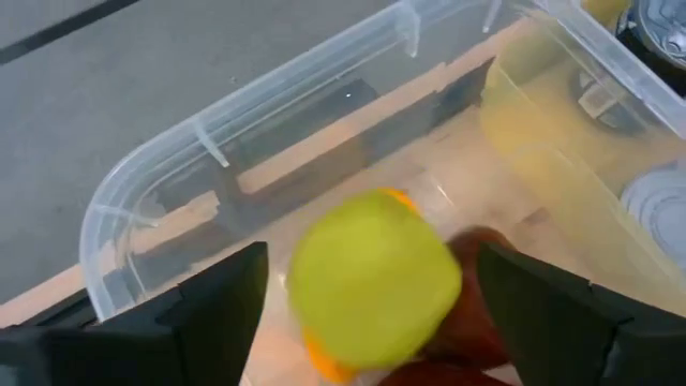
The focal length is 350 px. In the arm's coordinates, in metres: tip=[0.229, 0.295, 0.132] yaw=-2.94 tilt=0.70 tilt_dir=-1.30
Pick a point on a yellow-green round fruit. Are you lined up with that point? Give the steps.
Yellow-green round fruit: at (370, 281)
Spot straight below the gripper: (374, 285)
Error right in the picture: about -0.003 m
Error up in the picture: about 0.003 m
Picture right, in the arm's axes = (cos(yaw), sin(yaw)) = (cos(-2.94), sin(-2.94)) = (-0.980, -0.200)
Picture up, in the arm's axes = (-sin(yaw), cos(yaw)) = (0.200, -0.980)
Move = error right * picture right + error up * picture up = -0.003 * (-0.980, -0.200) + 0.003 * (0.200, -0.980) = (0.004, -0.002) m
Goal = tip + move = (0.229, 0.295) + (0.004, -0.002) = (0.233, 0.293) m
Distance to move = sqrt(0.004^2 + (-0.002)^2) = 0.004 m
Lined up (within 0.02 m)? 0.004 < 0.02, so yes
